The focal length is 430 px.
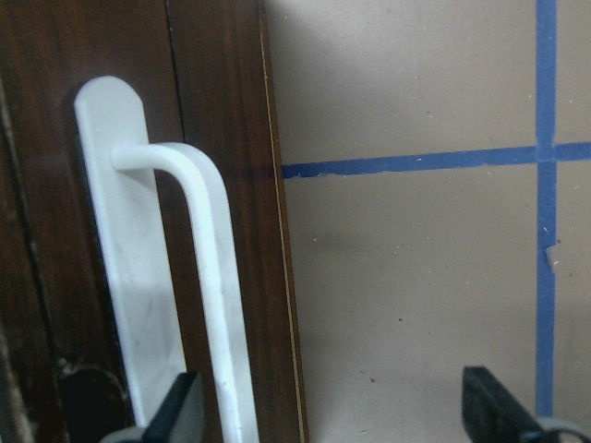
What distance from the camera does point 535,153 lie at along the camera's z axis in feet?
0.796

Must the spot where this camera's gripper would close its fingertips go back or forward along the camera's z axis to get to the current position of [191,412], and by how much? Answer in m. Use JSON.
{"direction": "back", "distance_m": 0.028}

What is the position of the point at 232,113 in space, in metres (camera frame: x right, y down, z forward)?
(-0.033, -0.057, 0.222)

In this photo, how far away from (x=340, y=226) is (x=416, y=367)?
110mm

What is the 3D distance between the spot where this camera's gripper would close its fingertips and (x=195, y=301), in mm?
62

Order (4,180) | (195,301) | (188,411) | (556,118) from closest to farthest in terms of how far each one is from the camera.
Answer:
(4,180), (188,411), (195,301), (556,118)

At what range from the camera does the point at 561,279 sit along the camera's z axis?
0.252m

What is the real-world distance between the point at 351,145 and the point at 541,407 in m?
0.206

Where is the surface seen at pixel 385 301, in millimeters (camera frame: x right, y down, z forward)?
(60, 53, 289)

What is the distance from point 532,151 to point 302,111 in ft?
0.456

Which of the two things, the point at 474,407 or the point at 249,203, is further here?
the point at 249,203

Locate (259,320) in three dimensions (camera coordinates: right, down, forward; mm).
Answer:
(-21, 56, 247)

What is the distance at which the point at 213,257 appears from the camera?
0.128 meters

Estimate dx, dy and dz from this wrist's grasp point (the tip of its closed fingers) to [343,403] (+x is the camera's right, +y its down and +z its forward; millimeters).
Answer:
(23, 76, 156)

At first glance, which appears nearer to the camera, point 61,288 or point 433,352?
point 61,288

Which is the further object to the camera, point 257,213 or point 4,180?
point 257,213

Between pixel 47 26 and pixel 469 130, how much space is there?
21.6 centimetres

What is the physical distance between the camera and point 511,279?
26.1cm

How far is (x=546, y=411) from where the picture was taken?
271mm

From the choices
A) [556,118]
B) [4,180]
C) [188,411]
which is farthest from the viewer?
[556,118]

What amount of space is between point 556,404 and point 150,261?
0.873 feet

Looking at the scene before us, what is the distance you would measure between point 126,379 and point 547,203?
0.769 ft

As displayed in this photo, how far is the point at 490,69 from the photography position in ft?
0.790

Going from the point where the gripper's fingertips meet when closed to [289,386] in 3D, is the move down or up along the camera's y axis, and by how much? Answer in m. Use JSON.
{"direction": "down", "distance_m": 0.053}

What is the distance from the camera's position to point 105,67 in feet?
0.452

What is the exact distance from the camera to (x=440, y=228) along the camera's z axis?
0.268 metres

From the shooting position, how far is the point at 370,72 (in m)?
0.261
